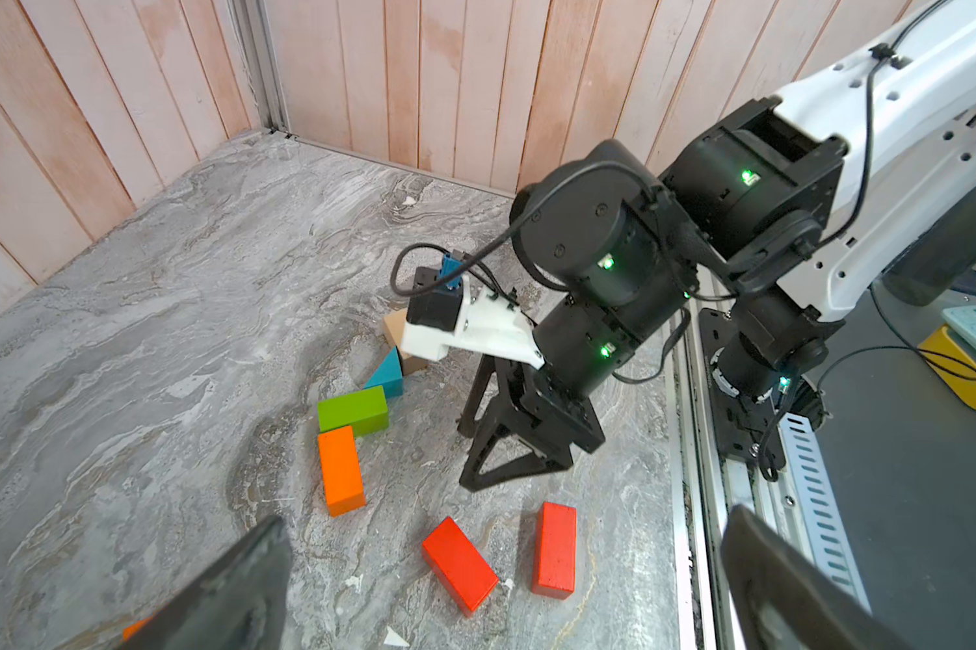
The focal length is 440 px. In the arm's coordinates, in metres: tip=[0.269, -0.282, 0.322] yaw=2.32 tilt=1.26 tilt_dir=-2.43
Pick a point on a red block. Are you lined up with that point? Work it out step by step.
Red block: pixel (449, 553)
Where the gripper would land if lowered vertically: below the image
Offset right in the image ≈ -0.013 m
Offset up in the image ≈ 0.068 m
Image right, in the arm's axes = (cos(yaw), sin(yaw)) = (cos(2.32), sin(2.32)) = (-0.681, 0.732)
Image up, in the arm's axes = (-sin(yaw), cos(yaw)) = (-0.732, -0.681)
Move = offset right * image right + offset up * image up = -0.013 * (-0.681, 0.732) + 0.068 * (-0.732, -0.681) = (-0.041, -0.056) m
Goal = tip + move = (0.269, -0.282) + (-0.041, -0.056) = (0.228, -0.338) m
Length of the move = sqrt((-0.041)^2 + (-0.056)^2) = 0.069 m
Lined up (within 0.02 m)? 0.069 >= 0.02, so no
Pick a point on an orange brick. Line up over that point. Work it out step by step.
Orange brick: pixel (337, 444)
Where the gripper would land if lowered vertically: below the image
Offset right in the image ≈ -0.117 m
Offset up in the image ≈ 0.143 m
Image right, in the arm's axes = (cos(yaw), sin(yaw)) = (cos(2.32), sin(2.32)) = (-0.681, 0.732)
Image up, in the arm's axes = (-sin(yaw), cos(yaw)) = (-0.732, -0.681)
Move = offset right * image right + offset up * image up = -0.117 * (-0.681, 0.732) + 0.143 * (-0.732, -0.681) = (-0.025, -0.183) m
Goal = tip + move = (0.269, -0.282) + (-0.025, -0.183) = (0.244, -0.465) m
Length of the move = sqrt((-0.025)^2 + (-0.183)^2) = 0.185 m
Lined up already (within 0.02 m)? 0.185 >= 0.02, so no
